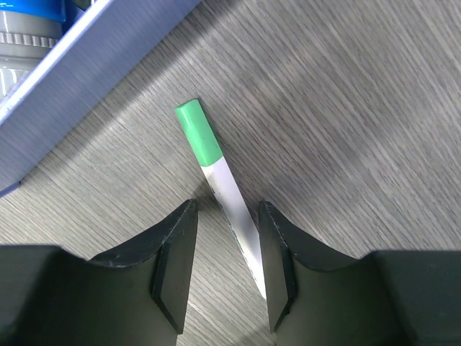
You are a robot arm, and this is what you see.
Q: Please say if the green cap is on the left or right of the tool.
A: Left.
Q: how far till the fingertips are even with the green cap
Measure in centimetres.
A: 2 cm.
